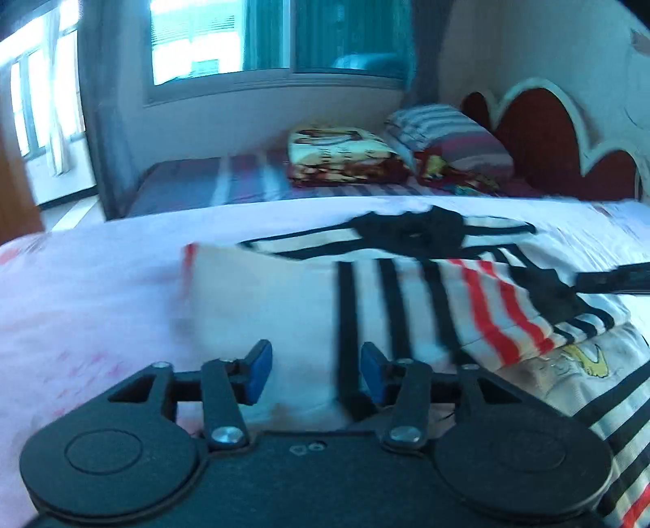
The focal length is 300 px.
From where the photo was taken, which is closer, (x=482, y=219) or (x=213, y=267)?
(x=213, y=267)

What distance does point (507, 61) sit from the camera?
118.6cm

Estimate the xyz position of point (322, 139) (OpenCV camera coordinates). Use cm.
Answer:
(2.0, -63.2, 129.7)

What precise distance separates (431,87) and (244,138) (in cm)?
121.3

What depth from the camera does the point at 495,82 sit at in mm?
1348

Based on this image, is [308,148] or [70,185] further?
[70,185]

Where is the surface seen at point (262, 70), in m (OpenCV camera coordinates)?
(-0.316, -1.156, 1.388)

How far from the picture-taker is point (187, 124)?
4.603 ft

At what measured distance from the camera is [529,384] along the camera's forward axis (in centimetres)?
17.1

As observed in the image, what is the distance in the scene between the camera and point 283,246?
0.977 feet

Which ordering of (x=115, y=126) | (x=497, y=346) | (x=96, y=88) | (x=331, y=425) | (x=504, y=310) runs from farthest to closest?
(x=115, y=126) > (x=96, y=88) > (x=504, y=310) > (x=497, y=346) > (x=331, y=425)

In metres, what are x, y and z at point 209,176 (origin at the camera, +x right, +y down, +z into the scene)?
(-0.508, -0.468, 1.287)

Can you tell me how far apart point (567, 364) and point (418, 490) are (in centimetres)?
23.6

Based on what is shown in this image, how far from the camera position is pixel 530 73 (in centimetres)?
106.9

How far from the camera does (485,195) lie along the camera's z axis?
1.059 m

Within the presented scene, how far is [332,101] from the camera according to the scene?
1.546 metres

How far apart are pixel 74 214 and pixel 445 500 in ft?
10.563

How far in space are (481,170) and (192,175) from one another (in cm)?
136.7

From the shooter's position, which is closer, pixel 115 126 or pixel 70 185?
pixel 115 126

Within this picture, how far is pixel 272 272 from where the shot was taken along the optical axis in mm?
250

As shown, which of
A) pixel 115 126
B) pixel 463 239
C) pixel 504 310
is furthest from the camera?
pixel 115 126

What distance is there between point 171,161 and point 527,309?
5.730 ft

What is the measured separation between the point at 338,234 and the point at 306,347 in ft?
0.503
